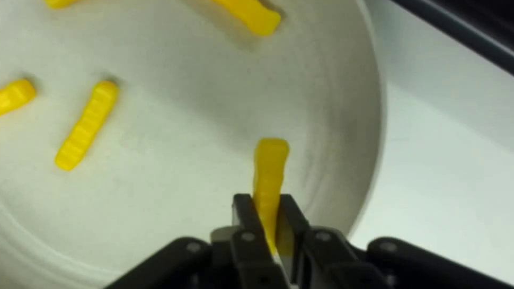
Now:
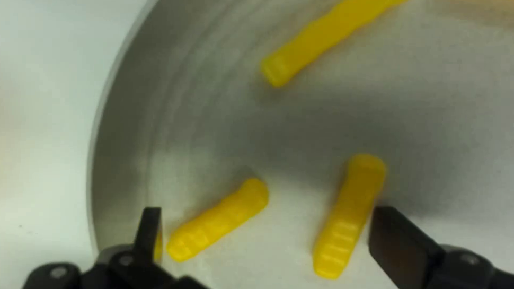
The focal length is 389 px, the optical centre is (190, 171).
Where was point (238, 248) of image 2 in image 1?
[3, 137]
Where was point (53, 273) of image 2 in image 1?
on the gripper
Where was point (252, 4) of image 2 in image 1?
out of view
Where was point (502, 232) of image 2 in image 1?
[188, 163]
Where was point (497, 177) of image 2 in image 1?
[190, 123]
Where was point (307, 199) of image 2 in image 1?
[64, 108]
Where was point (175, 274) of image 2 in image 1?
out of view
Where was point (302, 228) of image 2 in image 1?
[57, 130]
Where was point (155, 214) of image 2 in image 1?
on the gripper
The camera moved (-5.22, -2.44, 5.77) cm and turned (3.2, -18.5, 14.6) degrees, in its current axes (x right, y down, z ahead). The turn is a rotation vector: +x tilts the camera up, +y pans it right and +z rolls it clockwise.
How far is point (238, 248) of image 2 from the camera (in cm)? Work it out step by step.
Match in image 1: (3, 137)
Lens distortion: small
With the camera's turn undone = (3, 137) rotated by (-3.2, 18.5, -14.6) degrees = (140, 190)
Disparity in x = 140 − 238 = -98 px
Pixels from centre = 140 − 190 = -50 px
Depth = (focal length × move right − pixels from centre × move ahead) ÷ disparity = (389 × (-5.22) − (-50) × 5.77) ÷ (-98) = (-2030.58 − (-288.5)) ÷ (-98) = -1742.08 ÷ (-98) = 17.8 cm
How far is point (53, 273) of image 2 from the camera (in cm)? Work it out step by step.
Match in image 1: it moves with the camera, so can't triangulate
Depth ≈ 10.6 cm
